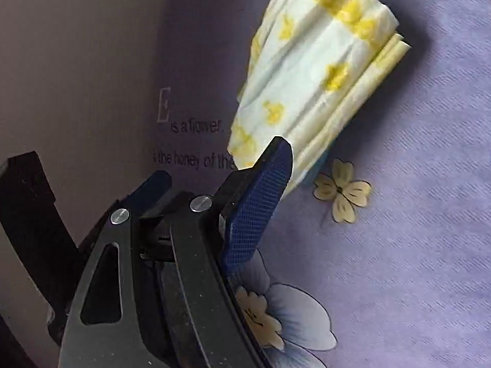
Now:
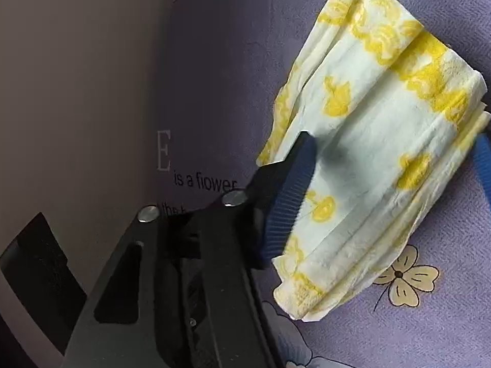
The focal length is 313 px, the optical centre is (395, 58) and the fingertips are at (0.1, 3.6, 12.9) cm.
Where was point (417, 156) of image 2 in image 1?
[338, 64]
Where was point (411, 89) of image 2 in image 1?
[338, 18]
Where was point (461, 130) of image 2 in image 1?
[379, 52]
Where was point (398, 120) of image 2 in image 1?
[328, 40]
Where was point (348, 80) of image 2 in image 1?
[296, 14]
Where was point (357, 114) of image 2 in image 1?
[300, 38]
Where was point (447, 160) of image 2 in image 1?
[367, 75]
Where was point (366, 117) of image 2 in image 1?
[306, 40]
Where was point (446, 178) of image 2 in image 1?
[367, 88]
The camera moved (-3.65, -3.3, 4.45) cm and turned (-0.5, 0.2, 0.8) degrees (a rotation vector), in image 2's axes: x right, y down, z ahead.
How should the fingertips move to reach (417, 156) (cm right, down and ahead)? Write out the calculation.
Match in image 1: (338, 64)
Lens distortion: small
With the camera's turn undone = (338, 64) rotated by (0.5, -0.2, -0.8) degrees = (337, 62)
Parallax in y = 62 − 156 = -94 px
Pixels from centre = 62 − 58 = 4 px
Depth = (focal length × move down − pixels from centre × move ahead) / parallax = (313 × (-3.3) − 4 × 4.45) / (-94) = (-1032.9 − 17.8) / (-94) = -1050.7 / (-94) = 11.2 cm
Right of the camera = (x − centre x) × depth / focal length = (417 − 395) × 11.2 / 313 = 0.8 cm
Down from the camera = (y − centre y) × depth / focal length = (156 − 58) × 11.2 / 313 = 3.5 cm
From the fingertips = (right, down, depth) − fingertips = (0.8, 3.5, 11.2) − (0.1, 3.6, 12.9) = (0.7, -0.1, -1.7) cm
Between the fingers? yes
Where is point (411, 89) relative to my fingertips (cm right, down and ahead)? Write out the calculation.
Match in image 1: (338, 18)
Lens distortion: small
With the camera's turn undone = (338, 18) rotated by (0.5, -0.2, -0.8) degrees = (336, 16)
Parallax in x = 336 − 411 = -75 px
Pixels from centre = 336 − 395 = -59 px
Depth = (focal length × move right − pixels from centre × move ahead) / parallax = (313 × (-3.65) − (-59) × 4.45) / (-75) = (-1142.45 − (-262.55)) / (-75) = -879.9 / (-75) = 11.7 cm
Right of the camera = (x − centre x) × depth / focal length = (411 − 395) × 11.7 / 313 = 0.6 cm
Down from the camera = (y − centre y) × depth / focal length = (89 − 58) × 11.7 / 313 = 1.2 cm
From the fingertips = (right, down, depth) − fingertips = (0.6, 1.2, 11.7) − (0.1, 3.6, 12.9) = (0.5, -2.4, -1.2) cm
Between the fingers? no
